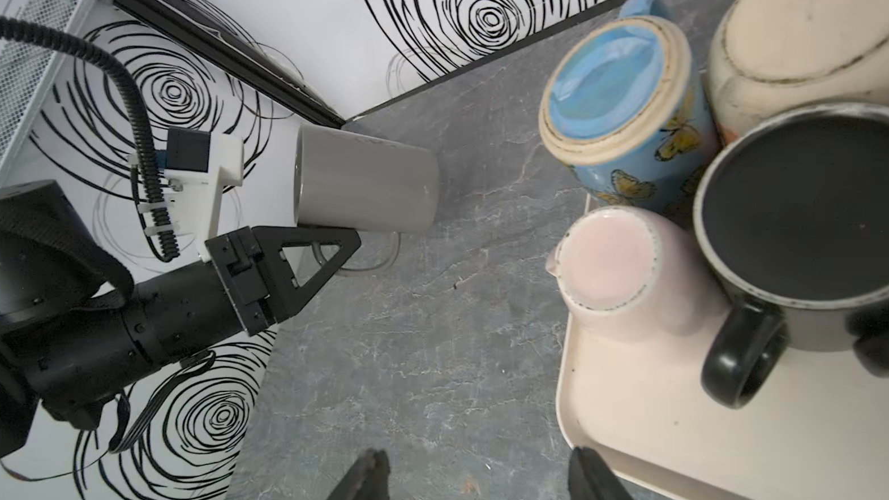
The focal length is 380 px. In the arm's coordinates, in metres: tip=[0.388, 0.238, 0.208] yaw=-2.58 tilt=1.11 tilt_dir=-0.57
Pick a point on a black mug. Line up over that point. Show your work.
Black mug: pixel (835, 202)
Going straight down, the gripper lands at: (684, 460)
Error right in the image ≈ 0.096 m
Error up in the image ≈ 0.080 m
Image right, in the arm's axes = (cos(yaw), sin(yaw)) = (cos(-2.58), sin(-2.58)) = (-0.846, -0.533)
Image up, in the arm's axes = (-sin(yaw), cos(yaw)) = (0.533, -0.846)
Move = error right × image right + error up × image up = 0.096 × (-0.846, -0.533) + 0.080 × (0.533, -0.846) = (-0.039, -0.119) m
Goal = tip + move = (0.388, 0.238) + (-0.039, -0.119) = (0.349, 0.119) m
Length of the move = √((-0.039)² + (-0.119)²) = 0.125 m
Lined up before the move (within 0.02 m)? 0.125 ≥ 0.02, so no
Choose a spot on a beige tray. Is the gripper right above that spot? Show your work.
Beige tray: pixel (876, 473)
Going straight down, the gripper lands at: (684, 460)
Error right in the image ≈ 0.083 m
Error up in the image ≈ -0.006 m
Image right, in the arm's axes = (cos(yaw), sin(yaw)) = (cos(-2.58), sin(-2.58)) = (-0.846, -0.533)
Image up, in the arm's axes = (-sin(yaw), cos(yaw)) = (0.533, -0.846)
Move = error right × image right + error up × image up = 0.083 × (-0.846, -0.533) + (-0.006) × (0.533, -0.846) = (-0.073, -0.039) m
Goal = tip + move = (0.388, 0.238) + (-0.073, -0.039) = (0.315, 0.199) m
Length of the move = √((-0.073)² + (-0.039)²) = 0.083 m
Lined up (within 0.02 m)? 0.083 ≥ 0.02, so no
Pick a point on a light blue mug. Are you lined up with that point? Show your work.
Light blue mug: pixel (627, 129)
Going straight down, the gripper lands at: (684, 460)
Error right in the image ≈ 0.037 m (as if seen from straight overhead; perspective puts the point's pixel left of the landing spot)
Error up in the image ≈ 0.135 m
Image right, in the arm's axes = (cos(yaw), sin(yaw)) = (cos(-2.58), sin(-2.58)) = (-0.846, -0.533)
Image up, in the arm's axes = (-sin(yaw), cos(yaw)) = (0.533, -0.846)
Move = error right × image right + error up × image up = 0.037 × (-0.846, -0.533) + 0.135 × (0.533, -0.846) = (0.041, -0.134) m
Goal = tip + move = (0.388, 0.238) + (0.041, -0.134) = (0.429, 0.104) m
Length of the move = √(0.041² + (-0.134)²) = 0.140 m
Lined up (within 0.02 m)? 0.140 ≥ 0.02, so no
